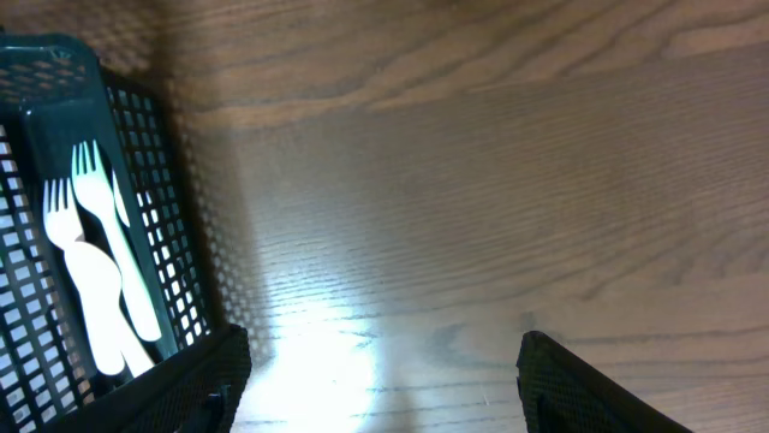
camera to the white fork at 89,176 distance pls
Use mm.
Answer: 280 millimetres
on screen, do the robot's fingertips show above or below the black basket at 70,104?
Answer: below
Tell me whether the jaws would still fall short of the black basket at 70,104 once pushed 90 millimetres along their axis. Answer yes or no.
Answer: yes
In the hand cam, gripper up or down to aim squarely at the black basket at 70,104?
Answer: up
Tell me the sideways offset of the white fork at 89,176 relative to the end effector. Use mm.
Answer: left 213 millimetres
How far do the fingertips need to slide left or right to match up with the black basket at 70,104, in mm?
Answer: left 226 millimetres
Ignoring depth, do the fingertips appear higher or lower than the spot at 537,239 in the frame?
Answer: lower
